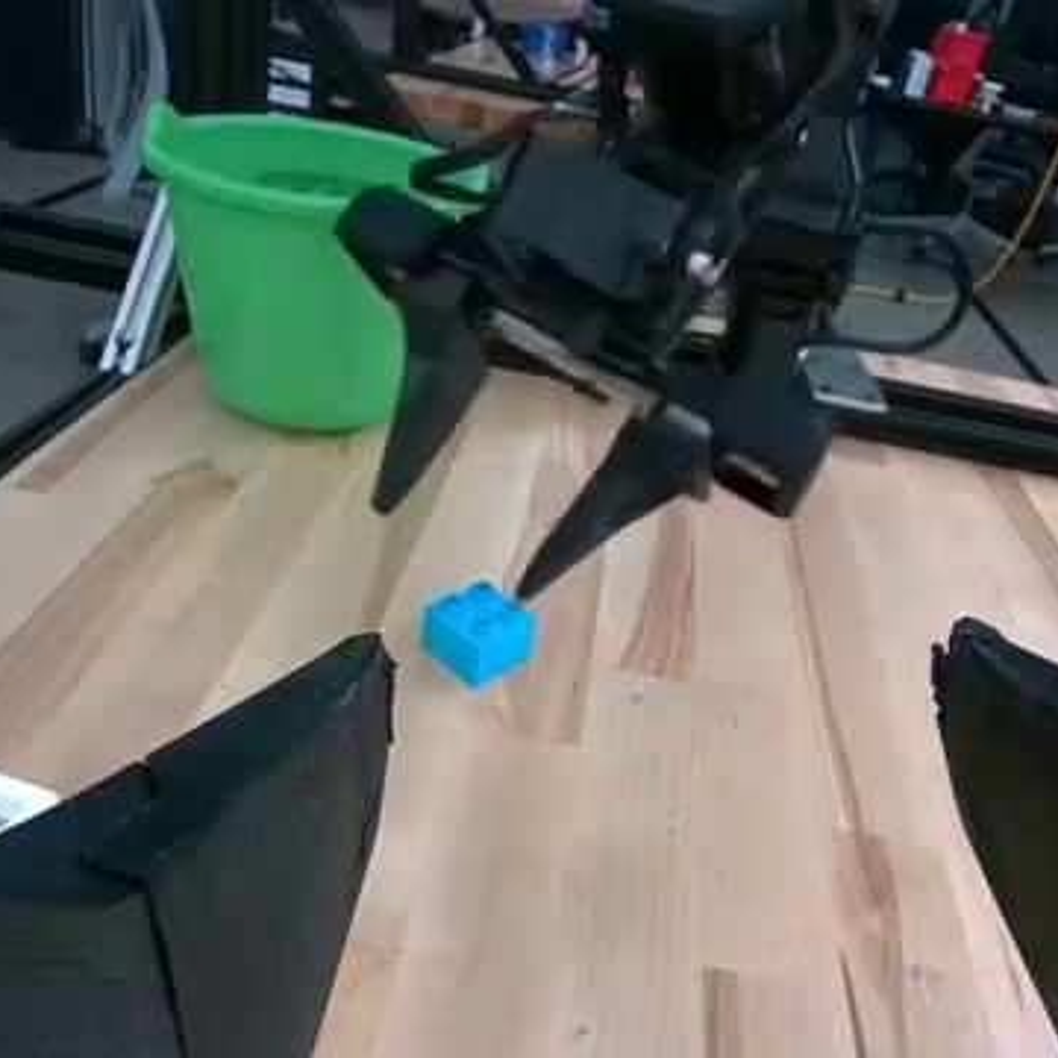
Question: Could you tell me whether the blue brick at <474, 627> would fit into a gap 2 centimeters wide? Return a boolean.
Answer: False

